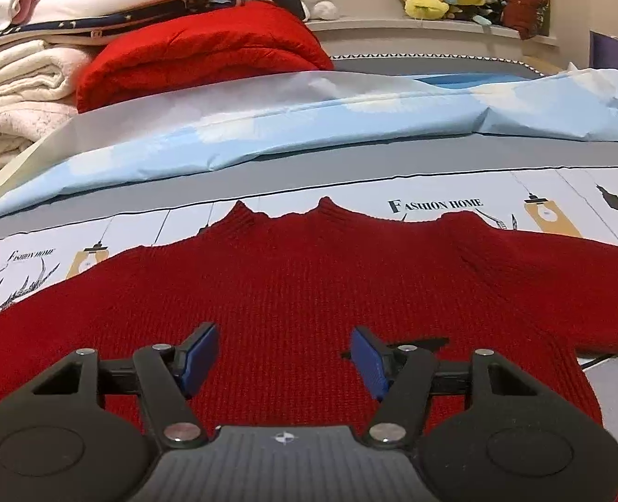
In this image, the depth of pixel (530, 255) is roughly 0.316 metres.
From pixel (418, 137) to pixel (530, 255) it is 0.323 metres.
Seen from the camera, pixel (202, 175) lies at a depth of 0.550 metres.
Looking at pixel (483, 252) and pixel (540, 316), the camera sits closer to pixel (540, 316).
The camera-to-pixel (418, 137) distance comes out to 0.565 metres.
